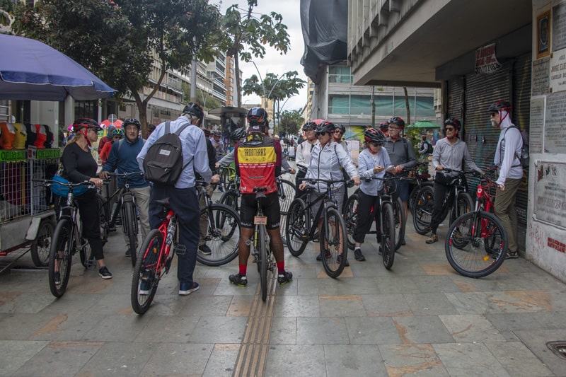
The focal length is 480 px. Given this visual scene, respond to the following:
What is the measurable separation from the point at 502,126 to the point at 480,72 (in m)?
2.99

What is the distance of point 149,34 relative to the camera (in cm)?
1274

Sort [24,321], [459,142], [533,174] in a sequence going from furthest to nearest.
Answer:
[459,142], [533,174], [24,321]

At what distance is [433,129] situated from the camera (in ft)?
95.5

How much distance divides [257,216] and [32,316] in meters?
2.32

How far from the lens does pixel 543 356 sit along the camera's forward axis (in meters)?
3.58

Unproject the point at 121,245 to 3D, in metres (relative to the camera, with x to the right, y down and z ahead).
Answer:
(-2.47, 0.87, 7.38)

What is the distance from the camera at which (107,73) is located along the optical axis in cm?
1216

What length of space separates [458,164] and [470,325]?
137 inches

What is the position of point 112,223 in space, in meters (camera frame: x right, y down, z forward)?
(-2.39, 0.48, 6.77)

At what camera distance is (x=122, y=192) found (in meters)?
6.33

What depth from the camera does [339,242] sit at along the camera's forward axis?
5512mm

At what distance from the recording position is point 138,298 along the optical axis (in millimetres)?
4359

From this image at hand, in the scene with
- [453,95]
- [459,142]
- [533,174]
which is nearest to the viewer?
[533,174]

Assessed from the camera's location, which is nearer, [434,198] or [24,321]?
[24,321]

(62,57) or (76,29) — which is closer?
(62,57)

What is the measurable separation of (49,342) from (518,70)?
7.41m

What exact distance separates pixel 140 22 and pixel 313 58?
136 feet

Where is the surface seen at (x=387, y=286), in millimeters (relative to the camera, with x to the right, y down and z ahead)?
(1150, 1083, 5328)

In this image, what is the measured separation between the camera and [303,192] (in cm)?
767

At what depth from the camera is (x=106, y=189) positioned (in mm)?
8656

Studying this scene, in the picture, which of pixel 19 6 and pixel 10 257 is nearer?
pixel 10 257

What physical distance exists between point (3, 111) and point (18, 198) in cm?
518
